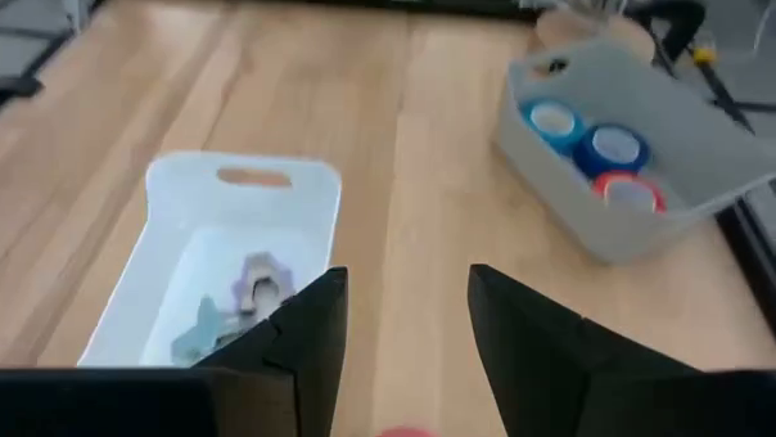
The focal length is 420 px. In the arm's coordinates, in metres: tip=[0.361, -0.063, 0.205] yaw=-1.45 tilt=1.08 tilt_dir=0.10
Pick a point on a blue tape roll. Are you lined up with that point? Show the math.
Blue tape roll: pixel (612, 149)
Where the gripper would land if lowered straight down: below the image
Error right in the image ~ 0.228 m
Error up in the image ~ 0.246 m
Image right, in the arm's axes = (cos(yaw), sin(yaw)) = (cos(-1.45), sin(-1.45)) = (0.121, -0.993)
Image up, in the arm's axes = (-sin(yaw), cos(yaw)) = (0.993, 0.121)
Move = error right * image right + error up * image up = 0.228 * (0.121, -0.993) + 0.246 * (0.993, 0.121) = (0.272, -0.197) m
Target = tip + move = (0.361, -0.063) + (0.272, -0.197) = (0.633, -0.260) m
Distance to move = sqrt(0.272**2 + (-0.197)**2) = 0.336 m
Lined up (within 0.02 m)? 0.336 >= 0.02, so no
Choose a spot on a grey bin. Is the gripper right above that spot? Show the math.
Grey bin: pixel (712, 162)
Where the gripper would land if lowered straight down: below the image
Error right in the image ~ 0.298 m
Error up in the image ~ 0.214 m
Image right, in the arm's axes = (cos(yaw), sin(yaw)) = (cos(-1.45), sin(-1.45)) = (0.121, -0.993)
Image up, in the arm's axes = (-sin(yaw), cos(yaw)) = (0.993, 0.121)
Move = error right * image right + error up * image up = 0.298 * (0.121, -0.993) + 0.214 * (0.993, 0.121) = (0.249, -0.270) m
Target = tip + move = (0.361, -0.063) + (0.249, -0.270) = (0.610, -0.333) m
Distance to move = sqrt(0.249**2 + (-0.270)**2) = 0.367 m
Lined up (within 0.02 m)? 0.367 >= 0.02, so no
